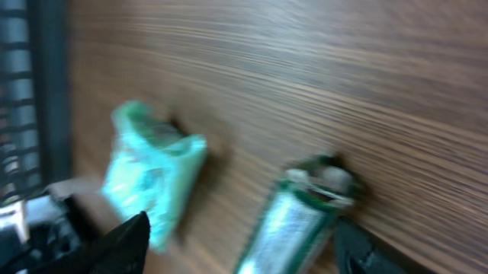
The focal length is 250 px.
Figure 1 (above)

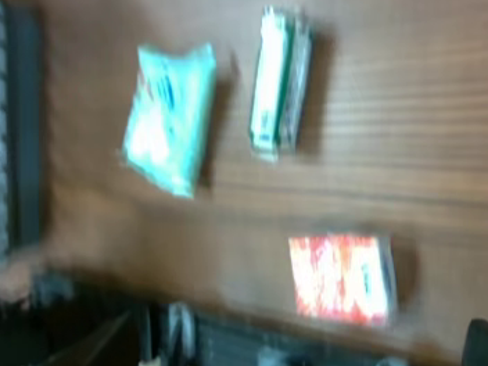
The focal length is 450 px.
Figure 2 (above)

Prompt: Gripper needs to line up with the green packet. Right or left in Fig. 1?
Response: Left

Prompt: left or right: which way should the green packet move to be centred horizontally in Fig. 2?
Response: Right

